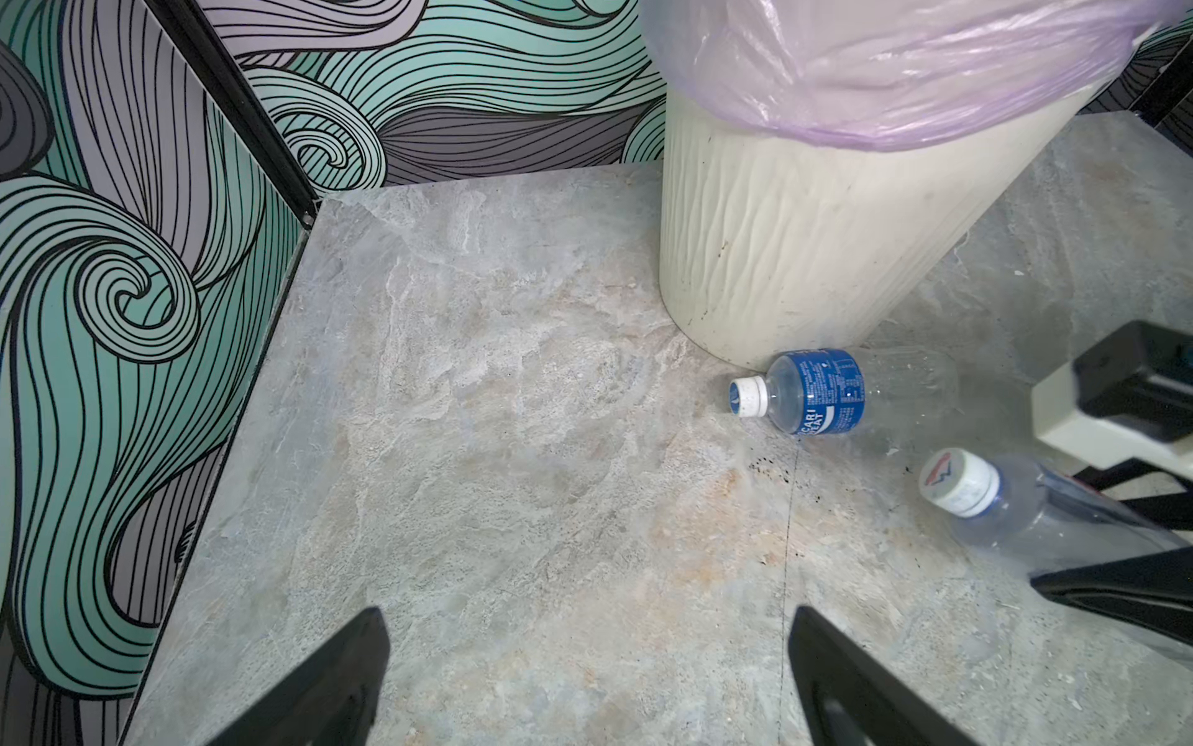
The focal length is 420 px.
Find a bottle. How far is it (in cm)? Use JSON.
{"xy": [822, 392], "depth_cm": 31.4}
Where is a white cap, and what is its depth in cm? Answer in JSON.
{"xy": [959, 477], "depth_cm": 22.2}
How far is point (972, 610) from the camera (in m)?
0.291
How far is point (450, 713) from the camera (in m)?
0.276
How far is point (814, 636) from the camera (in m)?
0.085
